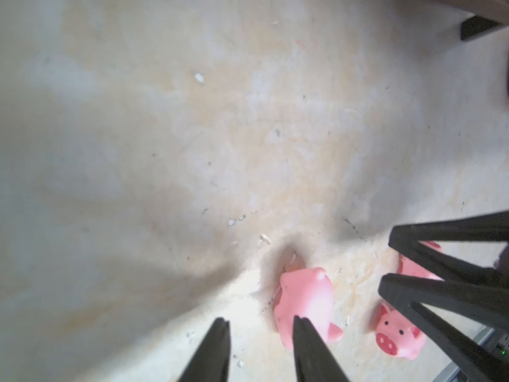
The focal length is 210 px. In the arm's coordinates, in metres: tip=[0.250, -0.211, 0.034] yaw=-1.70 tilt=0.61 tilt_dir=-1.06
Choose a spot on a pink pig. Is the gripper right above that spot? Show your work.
Pink pig: at (303, 298)
Where the gripper would land: (233, 295)
Gap right in the image ≈ 0.029 m
Gap up in the image ≈ 0.002 m
Image right, in the arm's axes = (cos(yaw), sin(yaw)) = (cos(-1.70), sin(-1.70)) = (-0.129, -0.992)
Image up, in the arm's axes = (-sin(yaw), cos(yaw)) = (0.992, -0.129)
Move = gap right * image right + gap up * image up = 0.029 * (-0.129, -0.992) + 0.002 * (0.992, -0.129) = (-0.002, -0.029) m
New position = tip + move = (0.250, -0.211) + (-0.002, -0.029) = (0.248, -0.240) m
Distance to move = sqrt((-0.002)^2 + (-0.029)^2) = 0.029 m
Lined up (within 0.02 m)? 0.029 >= 0.02, so no
